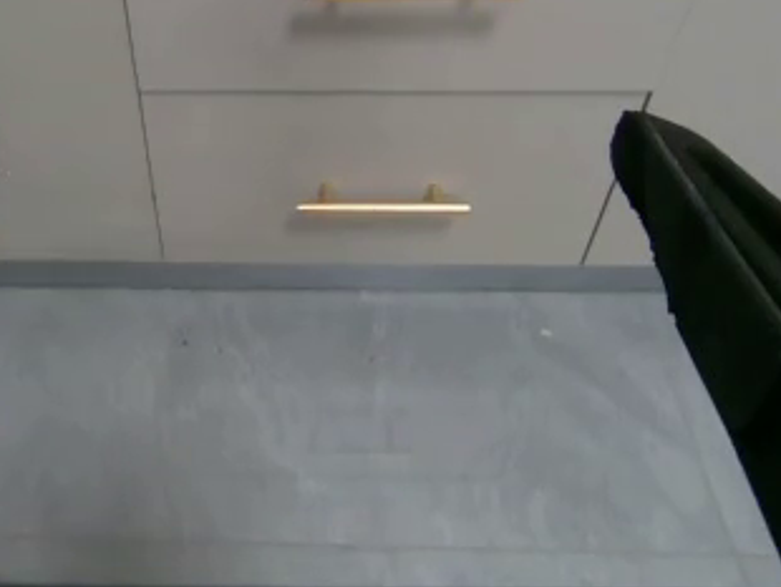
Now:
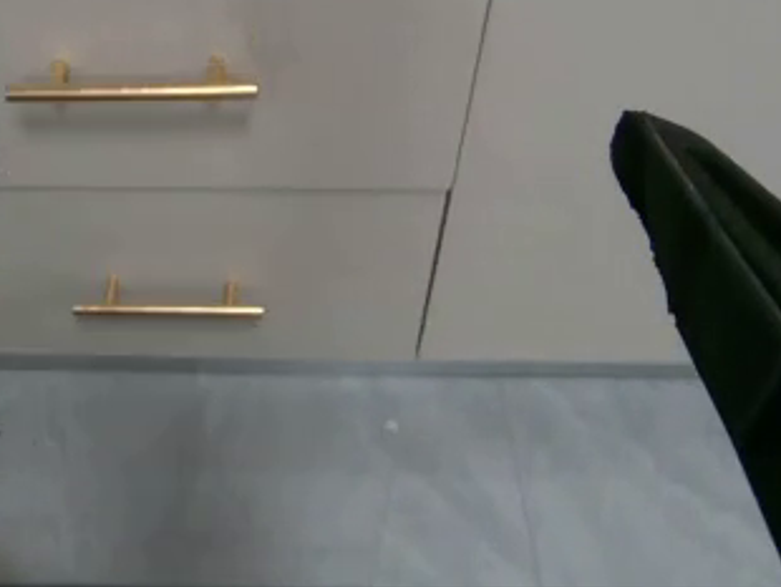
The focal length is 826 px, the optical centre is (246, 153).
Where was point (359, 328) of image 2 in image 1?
[531, 235]
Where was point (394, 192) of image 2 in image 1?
[597, 96]
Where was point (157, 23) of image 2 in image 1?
out of view
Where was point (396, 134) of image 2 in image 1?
[614, 38]
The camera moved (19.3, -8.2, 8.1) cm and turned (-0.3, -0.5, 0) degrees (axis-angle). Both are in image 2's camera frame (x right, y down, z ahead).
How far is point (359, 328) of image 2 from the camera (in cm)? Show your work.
Match in image 1: (531, 235)
Lens distortion: small
With the camera's turn undone = (531, 235) rotated by (0.3, 0.5, 0) degrees = (539, 231)
Disparity in x = 539 - 359 = 180 px
Pixels from centre = 539 - 246 = 293 px
Depth = (focal length · move right - pixels from centre · move ahead) / disparity = (826 · 19.3 - 293 · 8.1) / 180 = (15941.8 - 2373.3) / 180 = 13568.5 / 180 = 75.4 cm
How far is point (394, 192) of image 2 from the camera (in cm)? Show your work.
Match in image 1: (597, 96)
Lens distortion: small
With the camera's turn undone = (597, 96) rotated by (0.3, 0.5, 0) degrees = (606, 91)
Disparity in x = 606 - 394 = 212 px
Pixels from centre = 606 - 246 = 360 px
Depth = (focal length · move right - pixels from centre · move ahead) / disparity = (826 · 19.3 - 360 · 8.1) / 212 = (15941.8 - 2916) / 212 = 13025.8 / 212 = 61.4 cm
